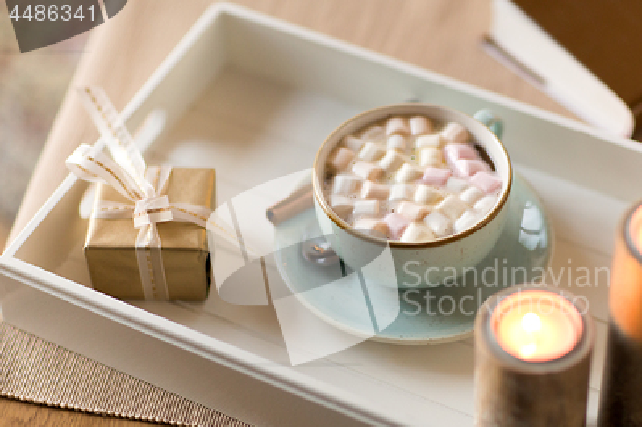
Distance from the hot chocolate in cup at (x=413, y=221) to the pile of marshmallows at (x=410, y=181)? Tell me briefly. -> Approximately 3.2 cm.
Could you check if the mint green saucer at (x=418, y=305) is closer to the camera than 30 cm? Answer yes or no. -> No
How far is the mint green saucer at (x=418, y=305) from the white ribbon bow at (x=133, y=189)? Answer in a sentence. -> I'd say 17.5 cm.
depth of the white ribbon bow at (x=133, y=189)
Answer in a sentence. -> The depth is 74.2 cm.
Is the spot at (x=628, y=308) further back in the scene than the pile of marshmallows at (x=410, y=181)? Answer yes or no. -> No
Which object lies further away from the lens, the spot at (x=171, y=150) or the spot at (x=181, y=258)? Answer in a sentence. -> The spot at (x=171, y=150) is further away.
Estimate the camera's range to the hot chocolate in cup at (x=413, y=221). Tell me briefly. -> Close to 70.4 cm.
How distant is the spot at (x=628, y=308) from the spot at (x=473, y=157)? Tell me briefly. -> 17.7 cm
